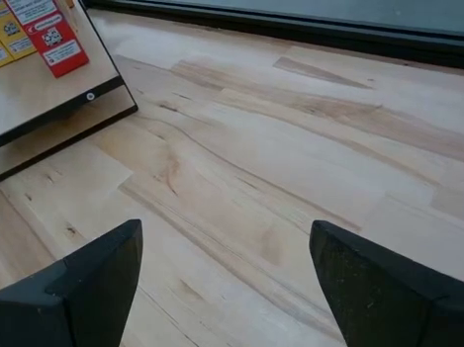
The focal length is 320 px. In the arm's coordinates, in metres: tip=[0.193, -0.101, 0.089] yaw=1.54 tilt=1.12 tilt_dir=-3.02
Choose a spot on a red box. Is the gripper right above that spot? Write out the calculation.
Red box: at (40, 16)
Where the gripper would land: (274, 331)
Offset right in the image: about -0.177 m
Offset up in the image: about 0.281 m
Image right, in the arm's axes = (cos(yaw), sin(yaw)) = (cos(1.54), sin(1.54)) = (0.031, 1.000)
Image up, in the arm's axes = (-sin(yaw), cos(yaw)) = (-1.000, 0.031)
Move = offset right * image right + offset up * image up = -0.177 * (0.031, 1.000) + 0.281 * (-1.000, 0.031) = (-0.286, -0.168) m
Target = tip + move = (0.193, -0.101) + (-0.286, -0.168) = (-0.093, -0.269) m
Length of the move = sqrt((-0.286)^2 + (-0.168)^2) = 0.332 m
Lined up (within 0.02 m)? 0.332 >= 0.02, so no
